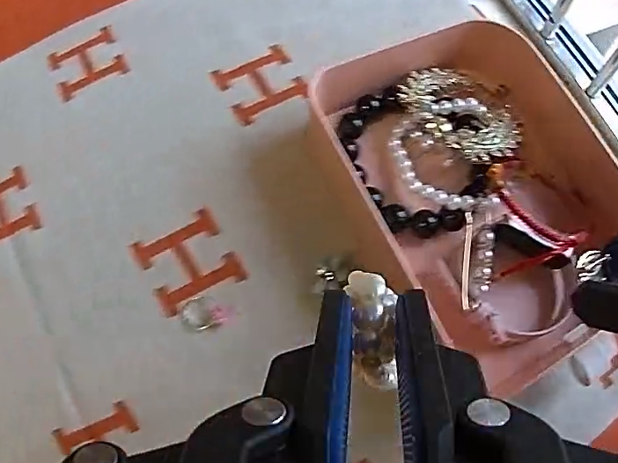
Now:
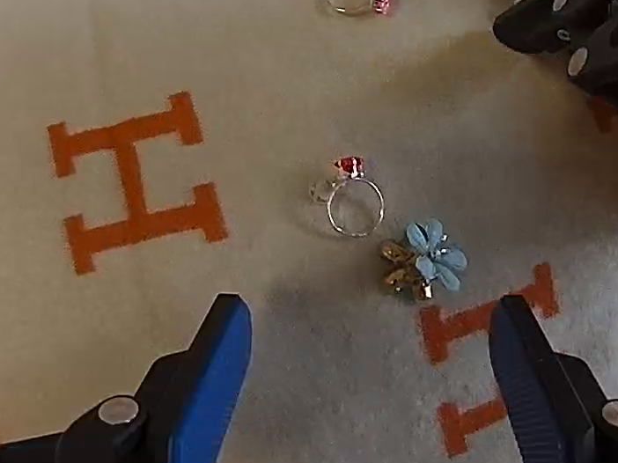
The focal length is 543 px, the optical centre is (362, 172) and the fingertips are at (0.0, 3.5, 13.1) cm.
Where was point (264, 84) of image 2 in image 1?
[167, 387]
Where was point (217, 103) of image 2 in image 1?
[144, 403]
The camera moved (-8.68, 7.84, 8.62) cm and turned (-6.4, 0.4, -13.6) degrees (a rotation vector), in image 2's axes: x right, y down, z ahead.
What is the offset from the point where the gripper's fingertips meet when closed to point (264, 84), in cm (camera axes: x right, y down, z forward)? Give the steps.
In image 1: (167, 387)
Lens distortion: too large to triangulate
Estimated depth ≈ 15.8 cm
Right of the camera = (x - centre x) × depth / focal length = (264 - 362) × 15.8 / 543 = -2.9 cm
Down from the camera = (y - centre y) × depth / focal length = (84 - 172) × 15.8 / 543 = -2.6 cm
Offset = (right, down, depth) - fingertips = (-2.9, -2.6, 15.8) - (0.0, 3.5, 13.1) = (-2.9, -6.1, 2.7) cm
Is that point where the fingertips would close? no
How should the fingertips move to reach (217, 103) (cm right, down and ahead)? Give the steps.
In image 1: (144, 403)
Lens distortion: too large to triangulate
Estimated depth ≈ 15.3 cm
Right of the camera = (x - centre x) × depth / focal length = (217 - 362) × 15.3 / 543 = -4.1 cm
Down from the camera = (y - centre y) × depth / focal length = (103 - 172) × 15.3 / 543 = -1.9 cm
Offset = (right, down, depth) - fingertips = (-4.1, -1.9, 15.3) - (0.0, 3.5, 13.1) = (-4.1, -5.4, 2.2) cm
Is that point where the fingertips would close? no
